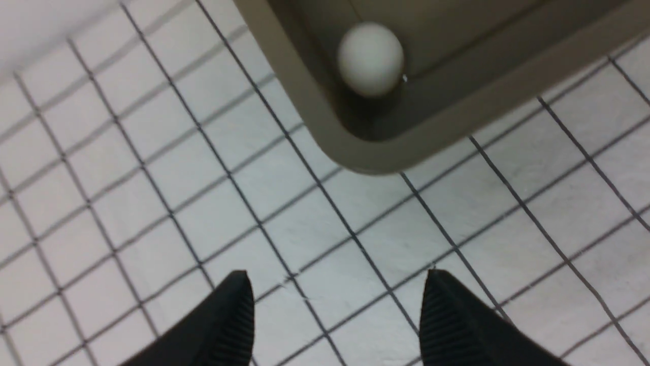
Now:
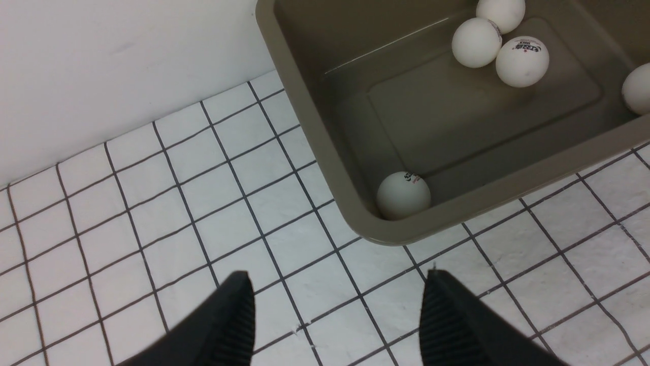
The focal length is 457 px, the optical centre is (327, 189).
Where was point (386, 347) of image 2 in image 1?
[389, 293]
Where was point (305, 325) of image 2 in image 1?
[294, 276]
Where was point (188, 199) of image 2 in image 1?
[132, 136]
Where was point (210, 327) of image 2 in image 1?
on the gripper
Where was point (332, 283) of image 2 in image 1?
[319, 224]
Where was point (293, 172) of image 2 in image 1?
[254, 90]
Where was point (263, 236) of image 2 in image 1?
[229, 174]
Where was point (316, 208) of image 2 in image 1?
[287, 133]
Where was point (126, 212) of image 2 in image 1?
[62, 160]
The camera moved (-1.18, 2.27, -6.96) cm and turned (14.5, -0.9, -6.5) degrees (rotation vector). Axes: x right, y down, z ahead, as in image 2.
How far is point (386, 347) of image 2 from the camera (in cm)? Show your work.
In image 1: (389, 293)
Lens distortion: small
Corrected for the turn = (389, 293) rotated by (-14.5, 0.9, 6.5) degrees = (382, 433)
Disparity in y = 433 - 347 = 86 px
Pixels from centre = 433 - 189 = 244 px
Depth = (focal length * move down - pixels from centre * move ahead) / disparity = (457 * 2.27 - 244 * (-6.96)) / 86 = (1037.39 - (-1698.24)) / 86 = 2735.63 / 86 = 31.8 cm
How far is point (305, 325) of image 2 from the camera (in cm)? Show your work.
In image 1: (294, 276)
Lens distortion: small
Corrected for the turn = (294, 276) rotated by (-14.5, 0.9, 6.5) degrees = (281, 400)
Disparity in y = 400 - 325 = 75 px
Pixels from centre = 400 - 189 = 211 px
Depth = (focal length * move down - pixels from centre * move ahead) / disparity = (457 * 2.27 - 211 * (-6.96)) / 75 = (1037.39 - (-1468.56)) / 75 = 2505.95 / 75 = 33.4 cm
